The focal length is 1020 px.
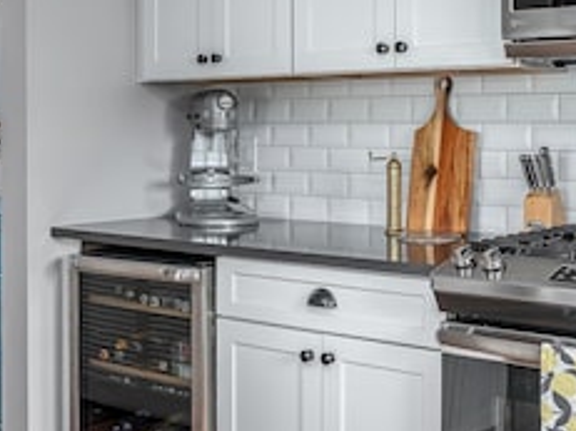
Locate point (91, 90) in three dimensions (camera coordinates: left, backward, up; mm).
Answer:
(624, -3252, 399)

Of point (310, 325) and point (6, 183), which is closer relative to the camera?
point (310, 325)

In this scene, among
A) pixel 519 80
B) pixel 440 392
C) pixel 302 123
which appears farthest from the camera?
pixel 302 123

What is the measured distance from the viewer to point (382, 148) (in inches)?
123

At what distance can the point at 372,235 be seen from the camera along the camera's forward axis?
114 inches

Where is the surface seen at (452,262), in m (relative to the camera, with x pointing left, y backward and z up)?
(-0.36, -2.20, -0.10)

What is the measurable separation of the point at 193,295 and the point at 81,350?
0.53 metres

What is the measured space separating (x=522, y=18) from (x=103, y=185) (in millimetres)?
1543

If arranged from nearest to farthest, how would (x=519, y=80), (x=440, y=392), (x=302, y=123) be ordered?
(x=440, y=392) < (x=519, y=80) < (x=302, y=123)

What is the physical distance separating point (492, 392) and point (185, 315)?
3.18 feet

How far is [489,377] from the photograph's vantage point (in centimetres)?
216

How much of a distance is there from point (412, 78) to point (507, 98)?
331mm

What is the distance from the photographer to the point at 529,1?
7.64 feet

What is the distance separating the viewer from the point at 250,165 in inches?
137

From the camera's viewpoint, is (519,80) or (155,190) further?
(155,190)

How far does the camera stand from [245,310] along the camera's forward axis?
2.70 meters

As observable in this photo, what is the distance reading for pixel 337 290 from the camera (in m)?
2.50

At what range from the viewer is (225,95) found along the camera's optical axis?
3275mm

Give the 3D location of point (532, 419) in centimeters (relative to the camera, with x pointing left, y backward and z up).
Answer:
(-50, -209, -42)

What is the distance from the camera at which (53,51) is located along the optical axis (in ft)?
10.3

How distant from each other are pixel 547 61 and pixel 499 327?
68 centimetres

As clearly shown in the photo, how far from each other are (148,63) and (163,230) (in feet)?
1.97

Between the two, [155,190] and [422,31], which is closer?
[422,31]
